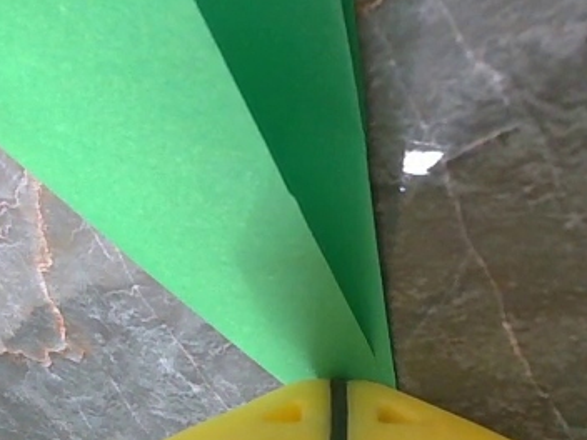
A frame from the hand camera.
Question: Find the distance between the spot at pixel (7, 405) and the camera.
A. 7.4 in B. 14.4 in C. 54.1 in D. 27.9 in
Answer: A

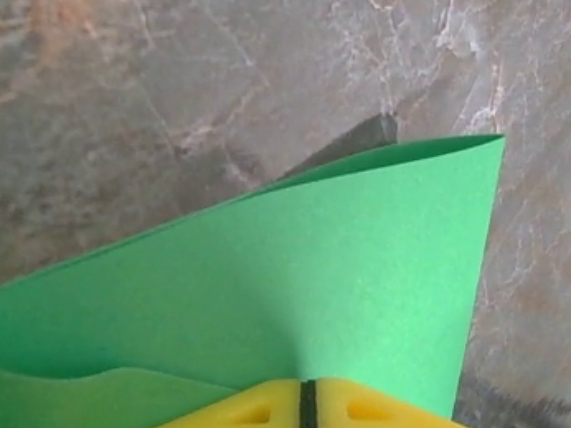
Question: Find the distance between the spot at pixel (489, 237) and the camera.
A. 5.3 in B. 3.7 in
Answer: A

